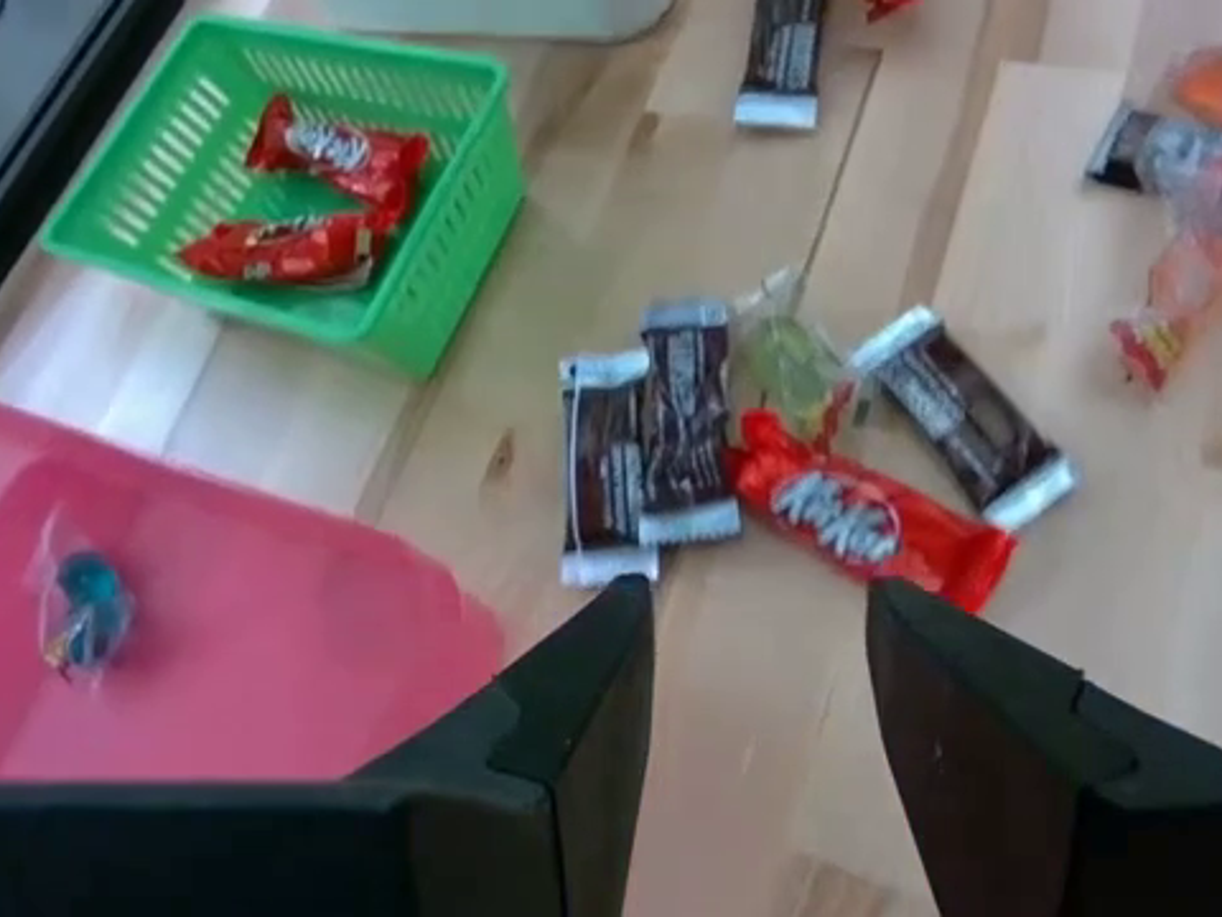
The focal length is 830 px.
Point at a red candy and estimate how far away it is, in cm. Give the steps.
Location: (887, 533)
Edges: (735, 454), (993, 586)
Size in the image = √((993 - 735)² + (586 - 454)²) = 290 px
Real size ≈ 8.4 cm
Depth = focal length · real size / size in the image = 830 · 8.4 / 290 = 24.0 cm
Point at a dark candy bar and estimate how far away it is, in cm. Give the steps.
Location: (1011, 467)
Edges: (886, 327), (1044, 510)
Size in the image = √((1044 - 886)² + (510 - 327)²) = 242 px
Real size ≈ 7.8 cm
Depth = focal length · real size / size in the image = 830 · 7.8 / 242 = 26.8 cm
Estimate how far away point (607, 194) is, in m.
0.322
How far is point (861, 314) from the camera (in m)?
0.281
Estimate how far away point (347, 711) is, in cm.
26.9
